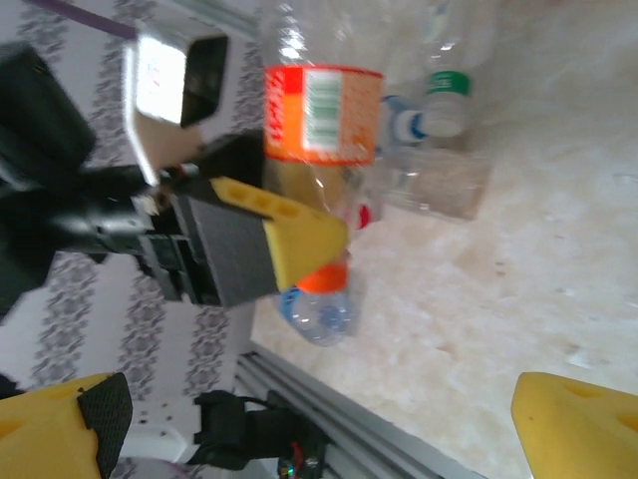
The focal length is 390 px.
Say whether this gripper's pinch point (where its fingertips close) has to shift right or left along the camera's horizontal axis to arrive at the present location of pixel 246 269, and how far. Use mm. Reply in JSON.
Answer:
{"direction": "left", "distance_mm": 33}

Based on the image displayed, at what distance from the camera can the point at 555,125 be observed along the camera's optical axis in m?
0.29

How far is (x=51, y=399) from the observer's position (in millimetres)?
76

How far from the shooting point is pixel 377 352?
1.404 feet

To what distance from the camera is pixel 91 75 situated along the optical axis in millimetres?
749

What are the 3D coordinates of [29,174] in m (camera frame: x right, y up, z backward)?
(-0.151, 0.036, -0.202)

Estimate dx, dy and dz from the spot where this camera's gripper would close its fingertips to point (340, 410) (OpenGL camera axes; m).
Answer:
(0.025, -0.168, -0.384)

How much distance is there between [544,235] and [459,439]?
0.17 metres

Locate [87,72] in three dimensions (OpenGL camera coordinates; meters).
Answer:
(-0.446, 0.329, -0.746)

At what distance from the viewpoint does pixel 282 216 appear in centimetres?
16.9

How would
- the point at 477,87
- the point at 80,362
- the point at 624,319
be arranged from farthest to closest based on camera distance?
the point at 80,362, the point at 477,87, the point at 624,319

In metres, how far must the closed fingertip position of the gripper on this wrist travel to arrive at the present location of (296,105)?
0.12

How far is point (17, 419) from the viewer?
7.0cm

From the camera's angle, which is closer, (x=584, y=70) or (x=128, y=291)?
(x=584, y=70)

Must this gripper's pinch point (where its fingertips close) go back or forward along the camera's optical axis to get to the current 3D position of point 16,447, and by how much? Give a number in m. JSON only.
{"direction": "back", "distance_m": 0.032}

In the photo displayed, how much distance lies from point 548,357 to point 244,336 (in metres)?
0.69

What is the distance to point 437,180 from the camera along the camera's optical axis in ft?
1.28

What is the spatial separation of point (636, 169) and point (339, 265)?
193mm

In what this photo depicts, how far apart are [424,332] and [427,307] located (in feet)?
0.08

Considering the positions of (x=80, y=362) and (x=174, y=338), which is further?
(x=174, y=338)

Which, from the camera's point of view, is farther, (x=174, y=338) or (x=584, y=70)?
(x=174, y=338)

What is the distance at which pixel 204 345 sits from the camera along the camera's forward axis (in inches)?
32.33

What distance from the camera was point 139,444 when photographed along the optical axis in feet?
1.46

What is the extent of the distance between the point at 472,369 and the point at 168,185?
26.6cm

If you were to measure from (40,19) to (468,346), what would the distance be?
2.942 ft

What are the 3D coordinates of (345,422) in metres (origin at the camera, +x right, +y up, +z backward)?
(0.031, -0.213, -0.465)

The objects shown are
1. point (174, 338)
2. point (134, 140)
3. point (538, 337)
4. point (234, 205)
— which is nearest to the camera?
point (234, 205)
